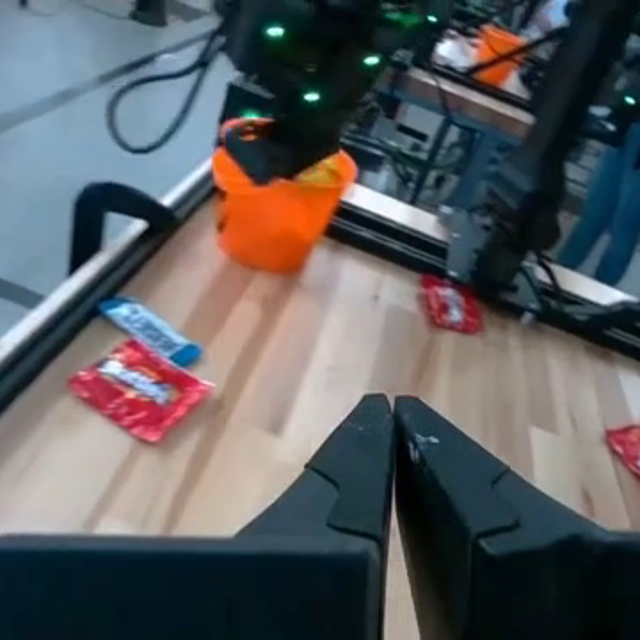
Question: Give me the range from the camera to the shiny red candy seen at 452,308. (in cm)
Answer: approx. 67.1 cm

Question: From the red packet seen at 144,392, how far is the shiny red candy seen at 452,308? (in cm)
Answer: approx. 37.1 cm

Question: Tell me the width of the red packet seen at 144,392 in the real world. (in cm)
Answer: approx. 7.7 cm

Question: Give me the width of the shiny red candy seen at 452,308, please. (in cm)
Answer: approx. 7.6 cm

Question: How far from the camera would you say the red packet seen at 144,392 is? (in cm)
Answer: approx. 43.4 cm

